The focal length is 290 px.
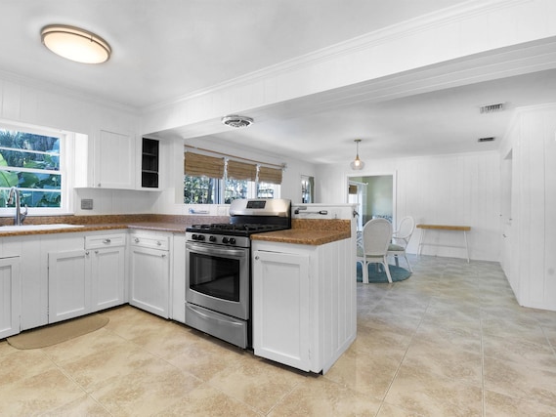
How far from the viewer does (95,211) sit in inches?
134

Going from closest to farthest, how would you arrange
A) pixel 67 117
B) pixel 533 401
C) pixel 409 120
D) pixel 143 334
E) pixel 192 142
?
1. pixel 533 401
2. pixel 143 334
3. pixel 67 117
4. pixel 409 120
5. pixel 192 142

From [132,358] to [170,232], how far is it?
1070 mm

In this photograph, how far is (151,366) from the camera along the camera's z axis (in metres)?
1.99

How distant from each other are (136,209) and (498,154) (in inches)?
257

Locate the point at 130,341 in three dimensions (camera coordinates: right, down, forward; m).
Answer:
(-1.18, 1.06, 2.35)

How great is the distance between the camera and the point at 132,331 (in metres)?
2.53

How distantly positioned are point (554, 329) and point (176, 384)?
318 centimetres

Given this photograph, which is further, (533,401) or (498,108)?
(498,108)

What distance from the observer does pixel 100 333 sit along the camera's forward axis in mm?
2471

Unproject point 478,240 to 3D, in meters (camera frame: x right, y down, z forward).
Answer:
(4.02, 0.65, 5.96)

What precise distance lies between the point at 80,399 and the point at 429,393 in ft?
6.54

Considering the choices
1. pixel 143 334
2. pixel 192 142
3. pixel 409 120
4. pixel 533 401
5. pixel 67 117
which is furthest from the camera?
pixel 192 142

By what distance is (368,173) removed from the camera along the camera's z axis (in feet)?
23.7

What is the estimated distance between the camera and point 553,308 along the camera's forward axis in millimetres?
3112

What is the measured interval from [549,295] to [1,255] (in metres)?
5.13

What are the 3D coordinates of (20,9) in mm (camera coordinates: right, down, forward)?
(-1568, -1211, 1776)

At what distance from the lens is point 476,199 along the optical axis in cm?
600

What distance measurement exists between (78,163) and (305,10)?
2.86 m

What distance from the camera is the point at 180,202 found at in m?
3.82

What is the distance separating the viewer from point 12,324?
7.69 feet

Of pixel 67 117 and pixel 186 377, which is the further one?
pixel 67 117
